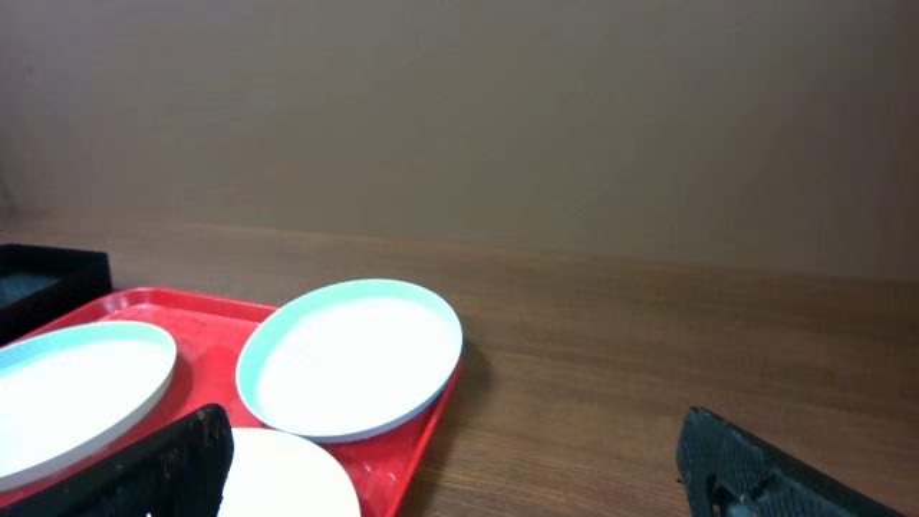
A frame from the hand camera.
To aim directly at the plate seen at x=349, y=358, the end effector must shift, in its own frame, down.
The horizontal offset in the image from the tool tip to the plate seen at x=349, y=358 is 9.4 cm to the left.
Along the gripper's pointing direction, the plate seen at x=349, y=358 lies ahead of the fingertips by 26.2 cm.
